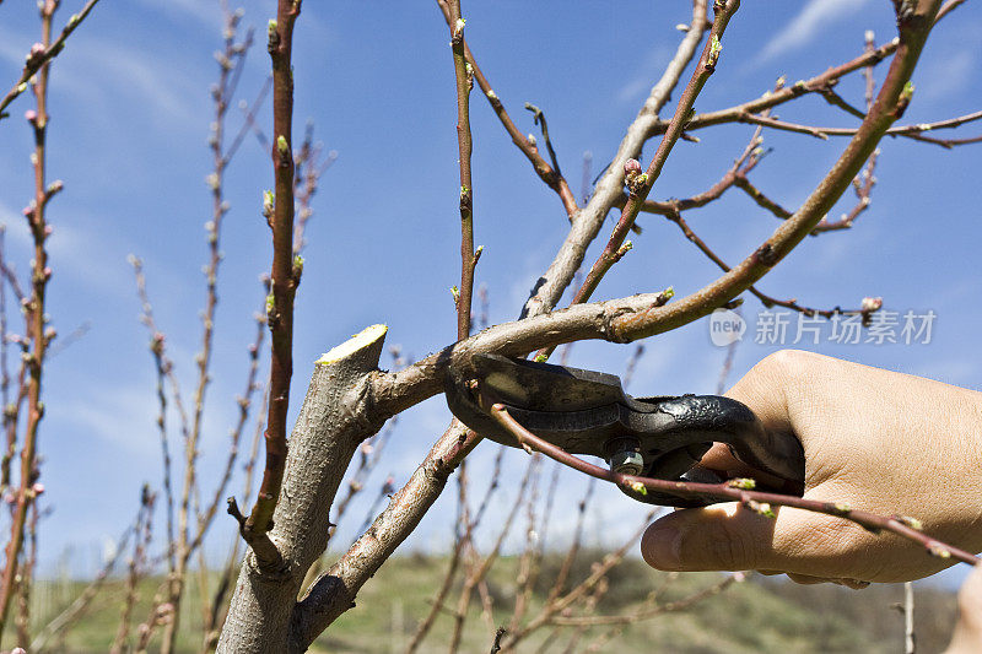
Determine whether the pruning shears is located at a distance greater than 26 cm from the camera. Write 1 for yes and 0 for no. 1
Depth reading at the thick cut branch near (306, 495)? approximately 37.2 cm
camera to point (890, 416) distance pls approximately 41.6 cm
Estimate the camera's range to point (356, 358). approximately 37.9 cm
